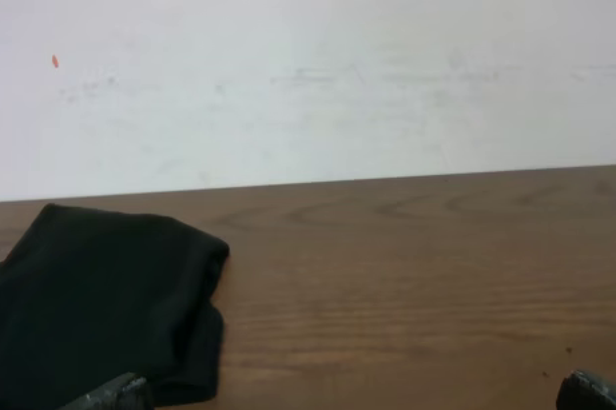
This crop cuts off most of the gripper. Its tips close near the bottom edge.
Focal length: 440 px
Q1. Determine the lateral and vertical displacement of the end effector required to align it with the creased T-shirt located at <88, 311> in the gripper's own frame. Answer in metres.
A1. left: 0.204 m and down: 0.120 m

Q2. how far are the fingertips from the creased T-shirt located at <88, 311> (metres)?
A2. 0.309 m

